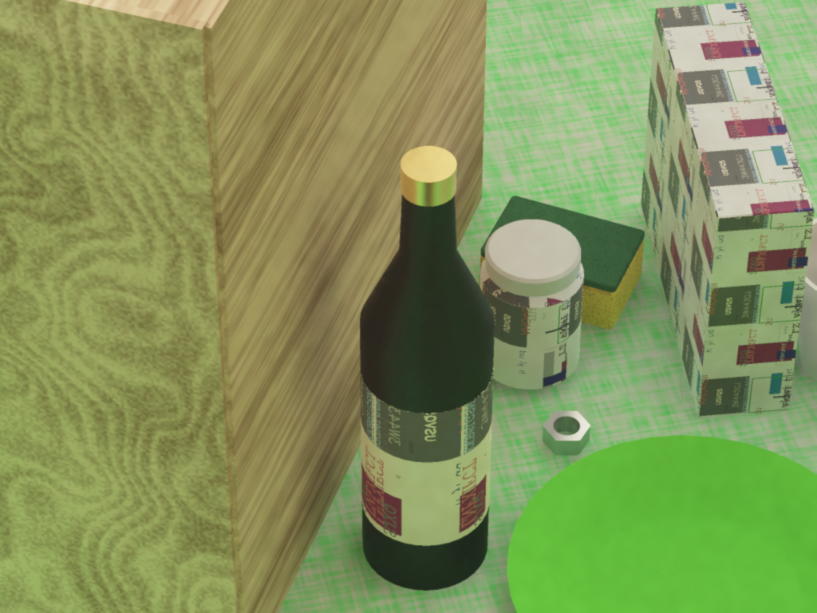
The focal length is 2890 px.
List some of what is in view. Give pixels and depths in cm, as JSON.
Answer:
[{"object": "box", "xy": [724, 210], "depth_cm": 171.9}, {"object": "nut", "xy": [567, 425], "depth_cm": 181.9}]

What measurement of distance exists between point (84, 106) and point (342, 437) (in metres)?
0.413

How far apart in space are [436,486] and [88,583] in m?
0.208

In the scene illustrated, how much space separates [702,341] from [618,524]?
12.8 centimetres

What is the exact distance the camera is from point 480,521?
1712 mm

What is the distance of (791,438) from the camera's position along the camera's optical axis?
1819mm

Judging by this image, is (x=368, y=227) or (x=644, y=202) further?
(x=644, y=202)

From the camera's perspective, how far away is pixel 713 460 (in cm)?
177.9

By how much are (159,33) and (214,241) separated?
0.418ft

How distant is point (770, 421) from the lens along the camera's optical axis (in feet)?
6.003

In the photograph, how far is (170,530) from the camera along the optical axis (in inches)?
63.33

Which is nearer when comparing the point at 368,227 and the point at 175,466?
the point at 175,466

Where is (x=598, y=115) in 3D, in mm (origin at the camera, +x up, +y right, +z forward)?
(135, 135, 2052)

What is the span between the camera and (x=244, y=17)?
4.593 feet

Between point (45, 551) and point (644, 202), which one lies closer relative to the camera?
point (45, 551)

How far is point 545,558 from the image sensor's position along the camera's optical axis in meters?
1.725

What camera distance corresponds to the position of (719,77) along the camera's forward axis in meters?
1.811

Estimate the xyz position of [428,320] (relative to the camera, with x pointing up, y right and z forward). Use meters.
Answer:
(-0.008, 0.011, 1.589)
